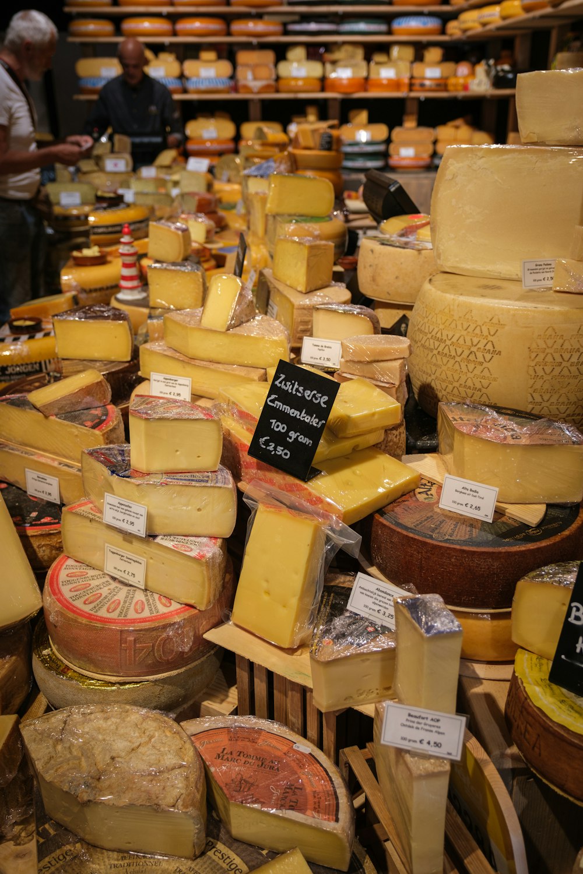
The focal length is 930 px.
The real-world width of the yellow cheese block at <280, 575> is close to 0.4 feet.
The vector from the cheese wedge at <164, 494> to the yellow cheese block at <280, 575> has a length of 0.8 feet.
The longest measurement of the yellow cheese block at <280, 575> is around 0.7 feet.
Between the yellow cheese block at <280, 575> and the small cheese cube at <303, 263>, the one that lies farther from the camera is the small cheese cube.
